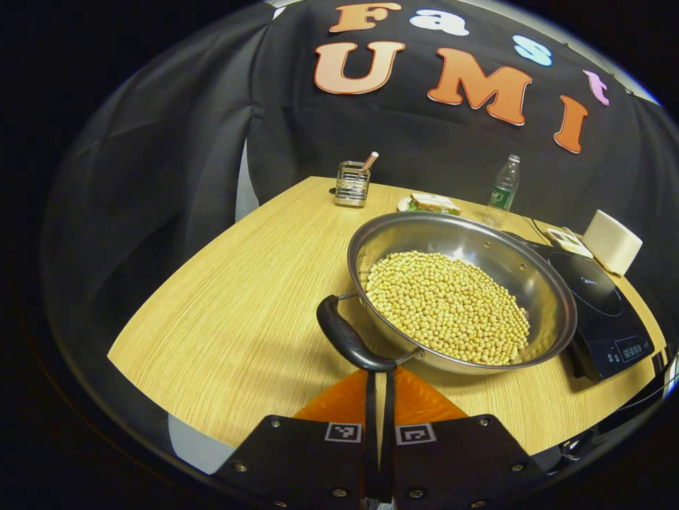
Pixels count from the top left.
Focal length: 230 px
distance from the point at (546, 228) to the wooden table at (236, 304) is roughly 856 millimetres
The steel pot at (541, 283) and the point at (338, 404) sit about 310 millimetres from each other.
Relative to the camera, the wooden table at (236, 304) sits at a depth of 246 millimetres.
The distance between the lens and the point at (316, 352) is 201 millimetres.
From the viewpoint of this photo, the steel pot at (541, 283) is 218 millimetres away.
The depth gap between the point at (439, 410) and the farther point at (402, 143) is 597 millimetres.
